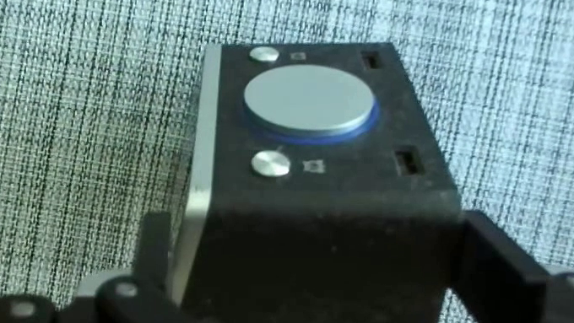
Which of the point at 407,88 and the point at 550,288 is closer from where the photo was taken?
the point at 550,288

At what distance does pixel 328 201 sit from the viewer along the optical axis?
14.8 cm

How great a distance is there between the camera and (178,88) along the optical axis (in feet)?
0.863

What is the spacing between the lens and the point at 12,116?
257 mm

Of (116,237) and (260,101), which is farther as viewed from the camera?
(116,237)

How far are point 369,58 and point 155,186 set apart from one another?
113mm

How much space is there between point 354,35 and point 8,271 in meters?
0.183

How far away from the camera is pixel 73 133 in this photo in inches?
10.24

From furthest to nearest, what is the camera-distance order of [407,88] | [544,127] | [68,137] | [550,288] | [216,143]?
1. [544,127]
2. [68,137]
3. [407,88]
4. [216,143]
5. [550,288]

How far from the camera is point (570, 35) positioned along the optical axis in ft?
0.915

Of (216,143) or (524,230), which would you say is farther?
(524,230)

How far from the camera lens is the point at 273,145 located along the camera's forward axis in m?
0.160

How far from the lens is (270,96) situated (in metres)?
0.175

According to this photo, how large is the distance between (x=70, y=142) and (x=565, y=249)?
8.62 inches

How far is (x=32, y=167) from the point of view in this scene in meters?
0.259

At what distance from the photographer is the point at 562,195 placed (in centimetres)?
28.4

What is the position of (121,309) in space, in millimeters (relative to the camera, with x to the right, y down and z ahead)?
(-30, 27, 111)

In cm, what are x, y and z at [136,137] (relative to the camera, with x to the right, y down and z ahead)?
(-6.5, -1.1, 26.3)

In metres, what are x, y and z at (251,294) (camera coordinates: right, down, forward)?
(-0.009, 0.033, 0.155)

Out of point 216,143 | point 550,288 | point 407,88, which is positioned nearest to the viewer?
point 550,288

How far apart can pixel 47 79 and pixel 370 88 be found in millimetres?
146

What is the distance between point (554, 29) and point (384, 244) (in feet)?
0.562

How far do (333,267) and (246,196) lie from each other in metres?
0.028
